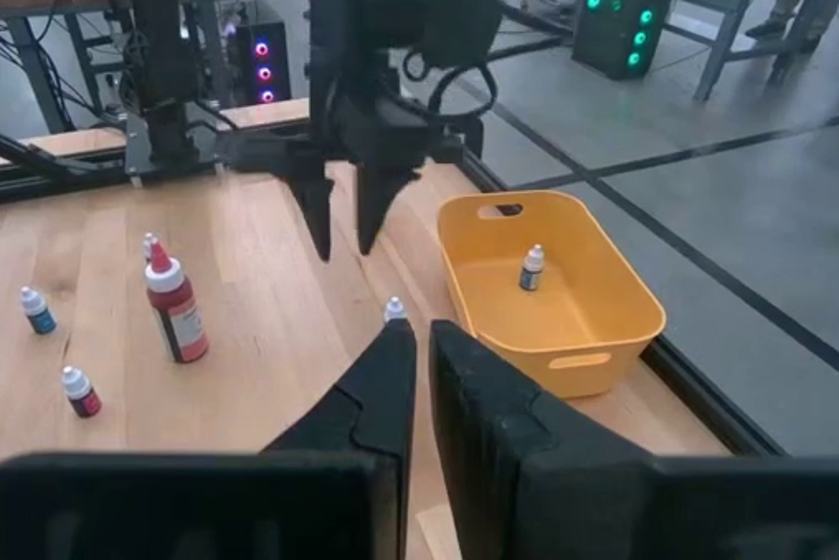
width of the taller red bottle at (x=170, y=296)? ~3.1cm
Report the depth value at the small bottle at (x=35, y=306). ~48.7cm
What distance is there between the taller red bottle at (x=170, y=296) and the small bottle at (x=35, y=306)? ~16.0cm
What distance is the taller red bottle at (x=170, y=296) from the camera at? ~42.6cm
